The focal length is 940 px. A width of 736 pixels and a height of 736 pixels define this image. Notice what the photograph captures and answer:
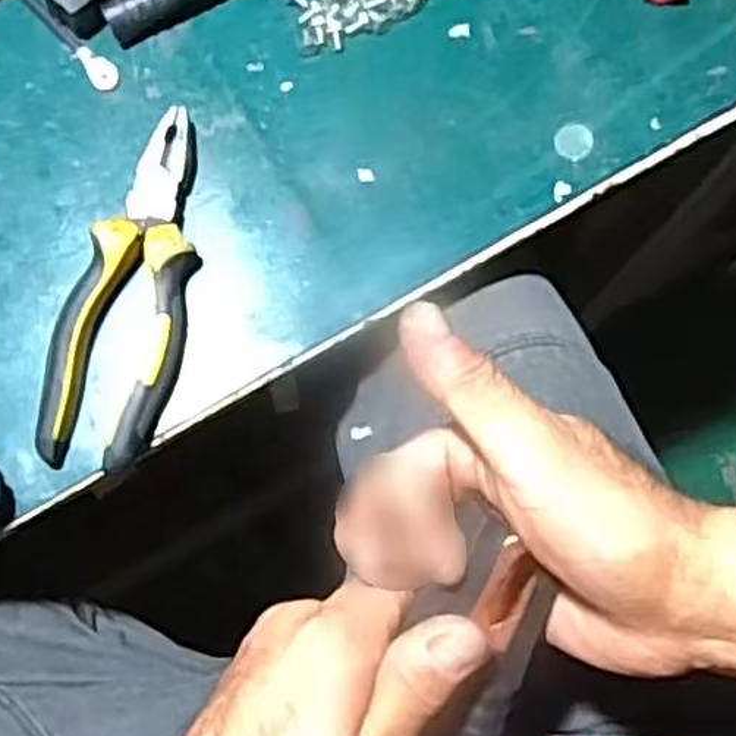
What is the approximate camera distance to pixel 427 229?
52.0cm

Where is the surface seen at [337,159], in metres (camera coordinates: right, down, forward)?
(-0.019, -0.118, 0.531)

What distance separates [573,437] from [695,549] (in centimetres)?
4.9

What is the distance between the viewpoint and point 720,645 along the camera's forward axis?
316 millimetres

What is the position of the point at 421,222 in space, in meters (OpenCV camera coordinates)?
(0.027, -0.080, 0.521)

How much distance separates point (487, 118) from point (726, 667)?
1.065 ft

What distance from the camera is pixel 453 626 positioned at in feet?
1.06

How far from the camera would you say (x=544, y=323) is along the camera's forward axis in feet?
1.81

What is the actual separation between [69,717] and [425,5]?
444 mm

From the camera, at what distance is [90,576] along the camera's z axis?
110.4 centimetres

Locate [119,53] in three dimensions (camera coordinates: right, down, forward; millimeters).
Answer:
(-147, -185, 537)

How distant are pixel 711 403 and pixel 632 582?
3.326ft

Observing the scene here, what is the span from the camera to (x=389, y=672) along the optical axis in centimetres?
32.5

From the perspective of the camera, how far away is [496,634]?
345 mm

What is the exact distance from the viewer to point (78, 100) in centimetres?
53.1

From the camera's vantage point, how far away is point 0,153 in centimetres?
52.5
